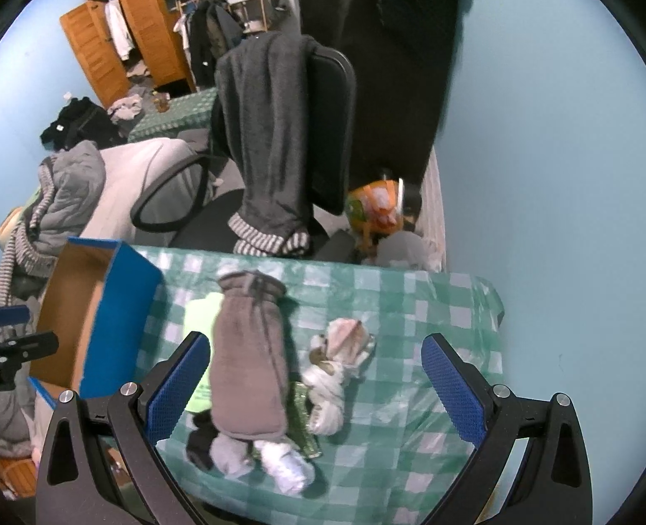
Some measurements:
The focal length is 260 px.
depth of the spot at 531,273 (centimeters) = 26.4
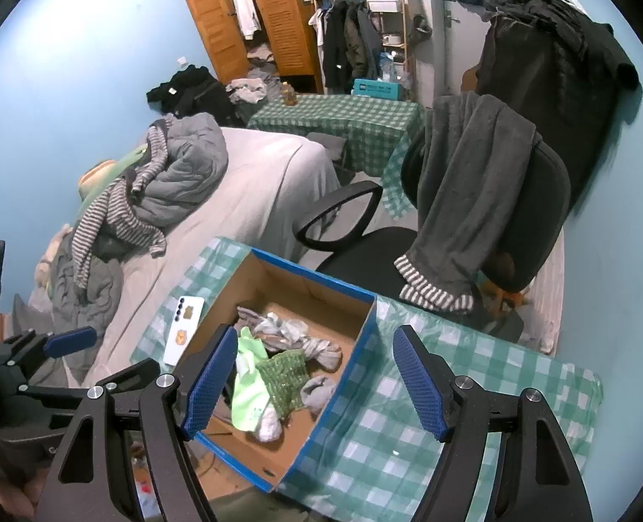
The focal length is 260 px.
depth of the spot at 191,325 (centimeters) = 49.0
